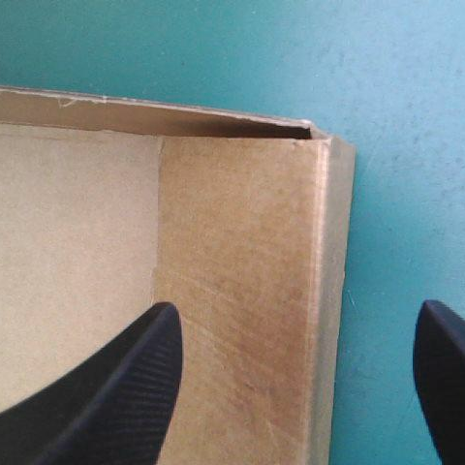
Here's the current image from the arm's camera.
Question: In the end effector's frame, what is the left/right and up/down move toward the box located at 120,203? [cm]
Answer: left by 9.7, then down by 2.0

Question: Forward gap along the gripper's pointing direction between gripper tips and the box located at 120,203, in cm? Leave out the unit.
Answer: 15.4

